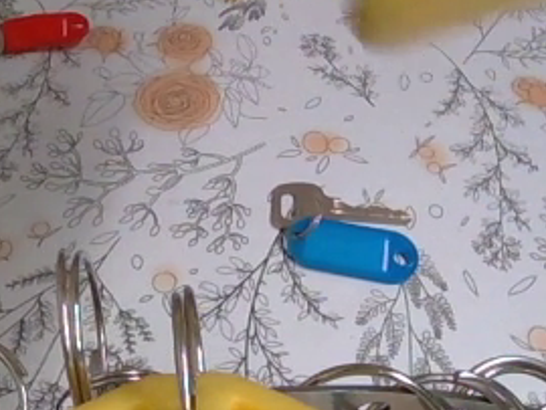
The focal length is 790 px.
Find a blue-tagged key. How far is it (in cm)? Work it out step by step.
Position in the image: (330, 245)
Edges: (283, 236), (417, 263)
Size in the image = √((417 - 283)² + (263 - 236)²) = 137 px
Real size ≈ 5.0 cm
Distance from the camera = focal length × real size / size in the image = 790 × 5.0 / 137 = 28.8 cm
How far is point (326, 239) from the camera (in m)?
0.294
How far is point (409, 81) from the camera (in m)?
0.364
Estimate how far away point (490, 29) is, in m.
0.388
